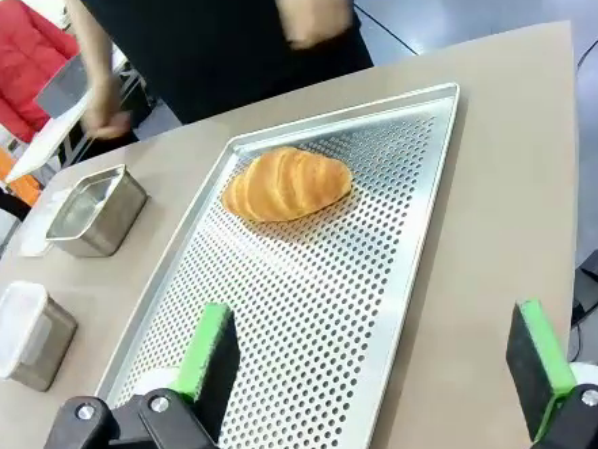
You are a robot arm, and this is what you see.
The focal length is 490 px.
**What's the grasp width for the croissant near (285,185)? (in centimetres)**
Best guess: 6.6 cm.

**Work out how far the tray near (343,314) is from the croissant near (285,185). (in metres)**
My estimate is 0.126 m.

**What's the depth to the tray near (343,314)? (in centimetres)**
The tray near (343,314) sits about 33.2 cm away.

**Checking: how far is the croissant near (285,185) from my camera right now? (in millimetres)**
That's 406 mm.

